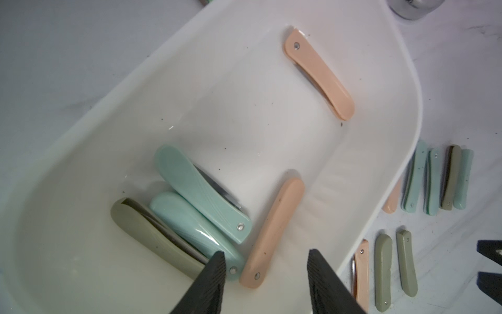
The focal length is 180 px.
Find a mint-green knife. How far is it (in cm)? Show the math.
Position in the image: (178, 171)
Endpoints: (157, 150), (246, 237)
Apparent size = sqrt((246 - 157)**2 + (237 - 150)**2) = 124 px
True size ~ 9.8 cm
Distance from the camera = focal length * true size / apparent size = 180 * 9.8 / 124 = 14.2 cm
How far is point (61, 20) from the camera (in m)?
0.108
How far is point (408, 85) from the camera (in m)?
0.138
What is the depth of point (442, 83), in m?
0.272
